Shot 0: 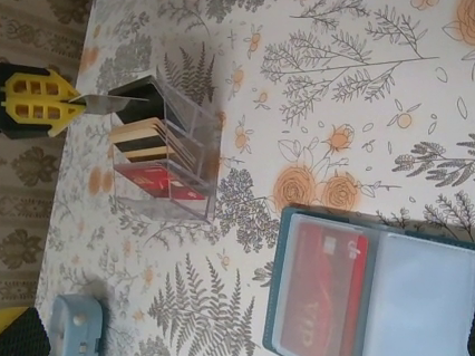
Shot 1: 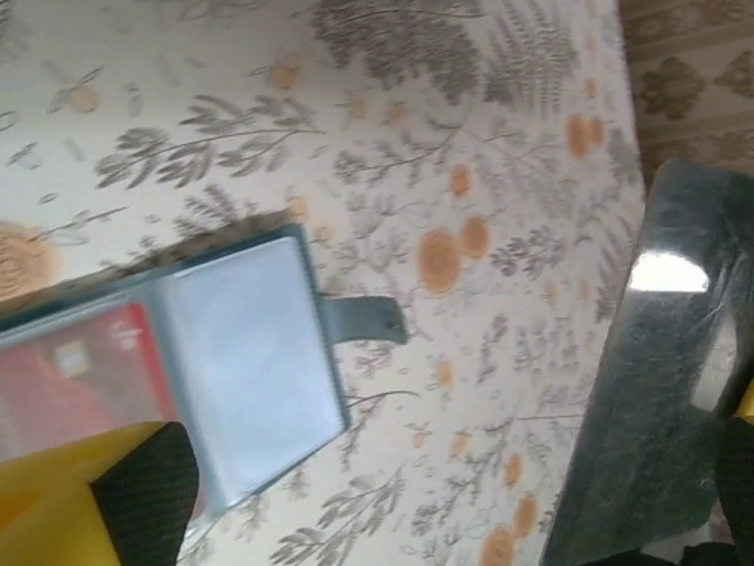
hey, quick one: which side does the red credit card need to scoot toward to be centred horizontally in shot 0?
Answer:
Left
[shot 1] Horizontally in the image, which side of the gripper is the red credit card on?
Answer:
Left
